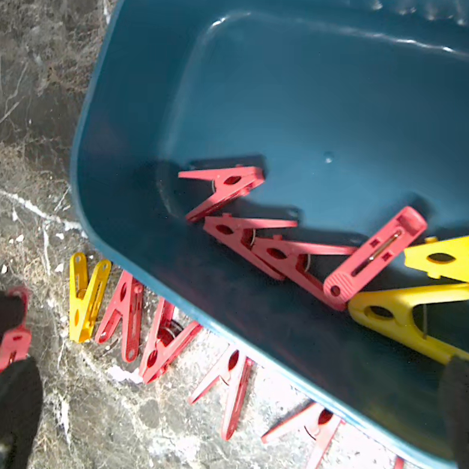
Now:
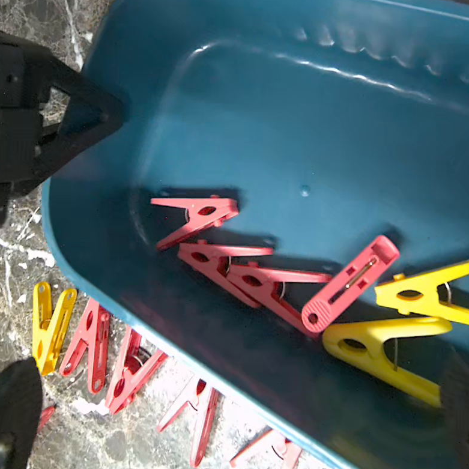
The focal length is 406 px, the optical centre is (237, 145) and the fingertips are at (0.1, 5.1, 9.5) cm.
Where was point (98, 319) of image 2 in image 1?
[132, 291]
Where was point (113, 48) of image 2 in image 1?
[130, 24]
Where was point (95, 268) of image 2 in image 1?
[124, 241]
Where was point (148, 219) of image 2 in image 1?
[175, 193]
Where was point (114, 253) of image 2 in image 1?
[143, 225]
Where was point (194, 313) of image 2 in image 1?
[221, 282]
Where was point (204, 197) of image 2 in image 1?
[229, 167]
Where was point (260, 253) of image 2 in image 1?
[284, 225]
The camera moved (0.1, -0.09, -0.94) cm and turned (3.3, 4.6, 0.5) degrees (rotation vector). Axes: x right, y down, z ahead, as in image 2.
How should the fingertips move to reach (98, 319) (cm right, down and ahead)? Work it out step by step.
In image 1: (132, 291)
Lens distortion: small
Without the rotation = (132, 291) rotated by (-3.3, -4.6, -0.5) degrees = (95, 323)
Shift in y = 323 − 319 = 4 px, too small to triangulate
Depth by eye ≈ 26.3 cm
Right of the camera ≈ -9.0 cm
Down from the camera ≈ 10.5 cm
Offset = (right, down, depth) − fingertips = (-9.0, 10.5, 26.3) − (0.1, 5.1, 9.5) = (-9.1, 5.4, 16.8) cm
If I closed now, would that point be between the fingertips? no
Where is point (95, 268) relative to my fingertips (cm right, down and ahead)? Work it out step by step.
In image 1: (124, 241)
Lens distortion: small
Without the rotation = (124, 241) rotated by (-3.3, -4.6, -0.5) degrees = (87, 270)
Shift in x = 87 − 95 = -8 px, too small to triangulate
Depth by eye ≈ 21.2 cm
Right of the camera ≈ -7.4 cm
Down from the camera ≈ 6.0 cm
Offset = (right, down, depth) − fingertips = (-7.4, 6.0, 21.2) − (0.1, 5.1, 9.5) = (-7.5, 0.9, 11.7) cm
If I closed now, would that point be between the fingertips? no
